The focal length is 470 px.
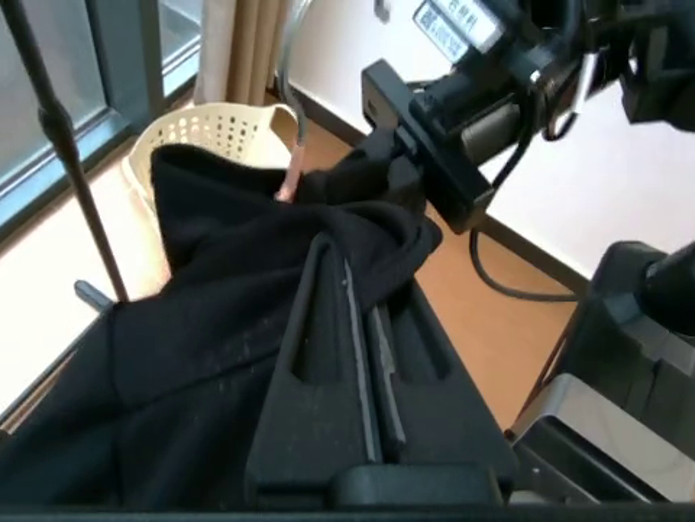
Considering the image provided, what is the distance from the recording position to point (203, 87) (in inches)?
54.62

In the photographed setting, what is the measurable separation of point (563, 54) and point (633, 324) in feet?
1.149

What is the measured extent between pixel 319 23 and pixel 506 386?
1.251m

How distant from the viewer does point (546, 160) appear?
1399 mm

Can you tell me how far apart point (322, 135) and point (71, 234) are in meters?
0.895

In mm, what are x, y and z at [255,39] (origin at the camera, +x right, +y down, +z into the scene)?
(-261, -625, 1306)

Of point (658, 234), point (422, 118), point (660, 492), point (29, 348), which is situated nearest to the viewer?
point (422, 118)

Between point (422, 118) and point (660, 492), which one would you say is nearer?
point (422, 118)

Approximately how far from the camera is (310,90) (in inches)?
64.91

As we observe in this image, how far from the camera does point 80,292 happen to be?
1.204 metres

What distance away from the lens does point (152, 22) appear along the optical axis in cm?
114.3

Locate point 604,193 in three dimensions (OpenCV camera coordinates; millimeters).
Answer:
(734, -193, 1385)

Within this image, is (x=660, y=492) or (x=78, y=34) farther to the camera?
(x=78, y=34)

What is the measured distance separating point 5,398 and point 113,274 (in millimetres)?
508

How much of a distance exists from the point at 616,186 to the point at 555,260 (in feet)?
1.154

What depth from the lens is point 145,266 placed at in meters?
1.313

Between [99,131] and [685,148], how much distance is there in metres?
1.624

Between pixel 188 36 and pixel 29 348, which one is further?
pixel 188 36

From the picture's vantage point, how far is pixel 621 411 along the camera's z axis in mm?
467

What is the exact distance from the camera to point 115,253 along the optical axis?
1305 mm

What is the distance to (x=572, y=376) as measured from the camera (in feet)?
1.557

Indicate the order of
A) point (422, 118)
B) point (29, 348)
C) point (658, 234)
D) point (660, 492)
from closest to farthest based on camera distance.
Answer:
point (422, 118) → point (660, 492) → point (29, 348) → point (658, 234)

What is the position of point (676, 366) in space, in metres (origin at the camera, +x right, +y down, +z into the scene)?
(0.342, 0.110, 0.506)
